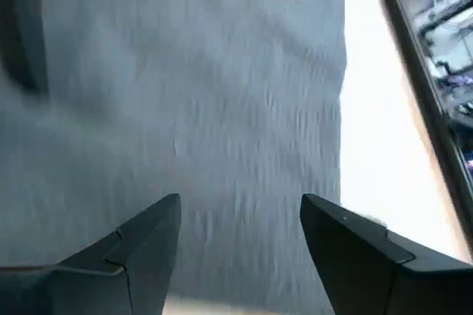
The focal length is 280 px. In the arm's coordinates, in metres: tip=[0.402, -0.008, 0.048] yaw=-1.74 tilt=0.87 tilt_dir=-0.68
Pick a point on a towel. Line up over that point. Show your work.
Towel: pixel (227, 132)
Spot straight below the gripper: (183, 225)
Offset right in the image ≈ 0.029 m
Offset up in the image ≈ 0.066 m
Image right, in the arm's axes = (cos(yaw), sin(yaw)) = (cos(-1.74), sin(-1.74)) = (-0.168, -0.986)
Image up, in the arm's axes = (-sin(yaw), cos(yaw)) = (0.986, -0.168)
Move = offset right * image right + offset up * image up = 0.029 * (-0.168, -0.986) + 0.066 * (0.986, -0.168) = (0.060, -0.040) m
Goal = tip + move = (0.402, -0.008) + (0.060, -0.040) = (0.462, -0.048) m
Distance to move = sqrt(0.060^2 + (-0.040)^2) = 0.072 m
Already lined up (within 0.02 m)? 0.072 >= 0.02, so no
